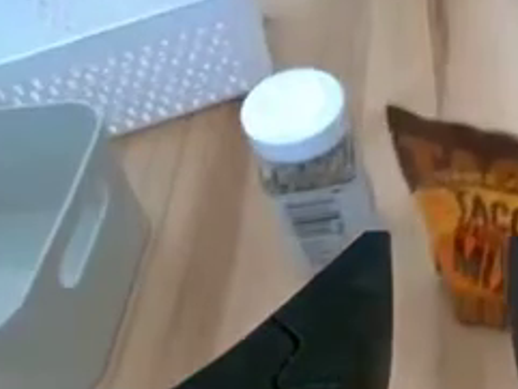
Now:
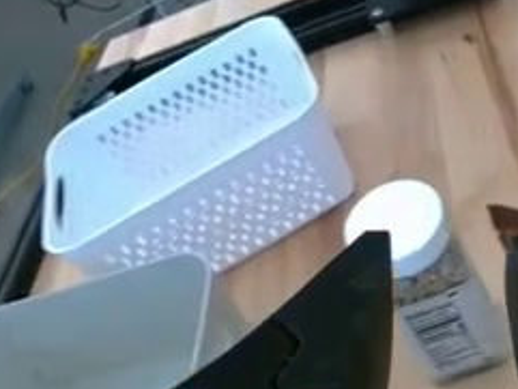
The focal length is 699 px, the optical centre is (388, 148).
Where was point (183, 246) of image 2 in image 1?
[82, 99]
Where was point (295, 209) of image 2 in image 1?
[206, 88]
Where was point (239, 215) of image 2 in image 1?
[147, 82]
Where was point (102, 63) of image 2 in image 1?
out of view
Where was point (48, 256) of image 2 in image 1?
out of view
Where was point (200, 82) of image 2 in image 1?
out of view
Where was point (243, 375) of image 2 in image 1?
on the gripper
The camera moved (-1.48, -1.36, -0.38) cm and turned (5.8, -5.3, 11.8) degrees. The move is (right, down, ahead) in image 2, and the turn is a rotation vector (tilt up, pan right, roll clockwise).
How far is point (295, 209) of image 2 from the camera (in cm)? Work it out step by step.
Same point in image 1: (206, 88)
Lens distortion: small
With the camera's turn undone = (206, 88) rotated by (-5.8, 5.3, -11.8) degrees = (272, 190)
Disparity in x = 272 − 295 = -23 px
Pixels from centre = 272 − 388 = -116 px
Depth = (focal length × move right − pixels from centre × move ahead) ÷ disparity = (699 × (-1.48) − (-116) × (-0.38)) ÷ (-23) = (-1034.52 − 44.08) ÷ (-23) = -1078.6 ÷ (-23) = 46.9 cm
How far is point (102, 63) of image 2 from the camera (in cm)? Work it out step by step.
Same point in image 1: out of view, so can't triangulate
Depth by eye ≈ 79.7 cm
